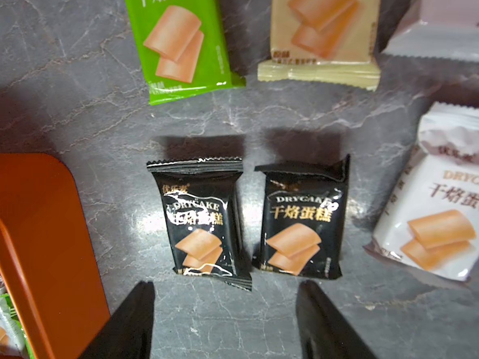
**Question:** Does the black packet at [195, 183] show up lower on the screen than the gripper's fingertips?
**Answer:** no

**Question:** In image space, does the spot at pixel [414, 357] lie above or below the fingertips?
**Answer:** below

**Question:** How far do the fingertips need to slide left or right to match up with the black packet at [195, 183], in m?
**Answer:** left 0.016 m

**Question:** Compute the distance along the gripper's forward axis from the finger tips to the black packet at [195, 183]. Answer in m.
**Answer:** ~0.066 m

